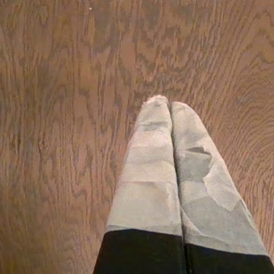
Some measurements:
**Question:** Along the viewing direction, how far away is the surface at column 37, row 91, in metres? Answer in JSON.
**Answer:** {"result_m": 0.591}

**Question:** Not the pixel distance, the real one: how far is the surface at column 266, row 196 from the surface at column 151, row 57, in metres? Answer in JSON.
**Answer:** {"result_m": 0.306}

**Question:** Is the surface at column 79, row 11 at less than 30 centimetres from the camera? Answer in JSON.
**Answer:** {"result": false}

